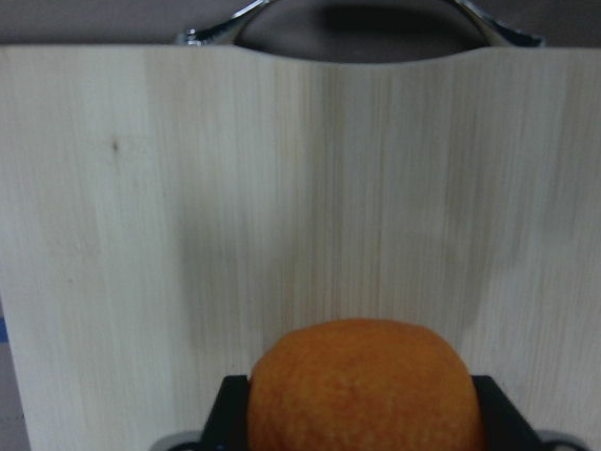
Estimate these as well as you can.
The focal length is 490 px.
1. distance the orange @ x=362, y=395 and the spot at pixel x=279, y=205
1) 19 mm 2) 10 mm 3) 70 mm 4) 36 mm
3
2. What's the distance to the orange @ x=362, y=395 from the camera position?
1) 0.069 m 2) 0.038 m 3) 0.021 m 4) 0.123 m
4
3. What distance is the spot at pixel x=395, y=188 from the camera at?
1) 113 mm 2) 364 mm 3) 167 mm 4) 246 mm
3
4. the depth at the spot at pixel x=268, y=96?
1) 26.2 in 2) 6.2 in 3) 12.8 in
2
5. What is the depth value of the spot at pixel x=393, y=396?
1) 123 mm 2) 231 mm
1
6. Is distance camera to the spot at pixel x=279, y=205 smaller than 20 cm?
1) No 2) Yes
2
